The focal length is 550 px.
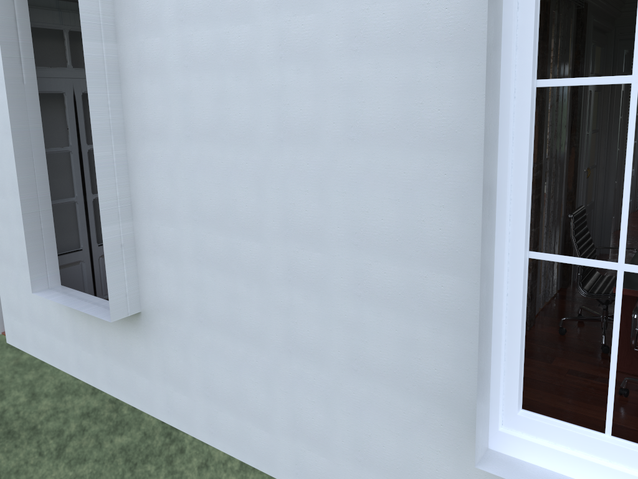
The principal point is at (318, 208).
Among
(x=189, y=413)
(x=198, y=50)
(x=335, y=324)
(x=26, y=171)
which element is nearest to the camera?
(x=335, y=324)

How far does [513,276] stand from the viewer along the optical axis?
1.83 metres

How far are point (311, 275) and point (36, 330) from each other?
2905 millimetres

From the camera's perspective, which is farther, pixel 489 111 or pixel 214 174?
pixel 214 174

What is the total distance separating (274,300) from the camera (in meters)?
2.69

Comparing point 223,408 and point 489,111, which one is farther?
point 223,408

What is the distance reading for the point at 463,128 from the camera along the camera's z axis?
1974 mm

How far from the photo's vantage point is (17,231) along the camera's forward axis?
13.9 ft

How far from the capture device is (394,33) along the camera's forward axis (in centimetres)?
207

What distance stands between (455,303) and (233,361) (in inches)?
54.0

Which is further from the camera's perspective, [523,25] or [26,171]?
[26,171]

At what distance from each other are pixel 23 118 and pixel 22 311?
1664mm

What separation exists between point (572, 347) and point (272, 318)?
276 cm

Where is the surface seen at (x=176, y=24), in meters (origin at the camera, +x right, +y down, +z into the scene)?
(-0.72, -0.93, 2.78)

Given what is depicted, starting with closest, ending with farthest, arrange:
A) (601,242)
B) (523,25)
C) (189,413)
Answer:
1. (523,25)
2. (189,413)
3. (601,242)

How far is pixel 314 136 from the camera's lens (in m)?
2.38

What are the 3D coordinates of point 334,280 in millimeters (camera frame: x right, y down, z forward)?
(68, 317, 2444)

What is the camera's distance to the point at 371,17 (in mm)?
2123

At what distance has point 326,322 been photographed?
2.51 m

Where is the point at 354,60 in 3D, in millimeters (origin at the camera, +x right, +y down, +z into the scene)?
(140, -591, 2199)

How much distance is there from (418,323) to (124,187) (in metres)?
1.93

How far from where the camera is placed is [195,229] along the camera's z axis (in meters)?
2.96

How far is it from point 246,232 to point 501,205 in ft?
4.40
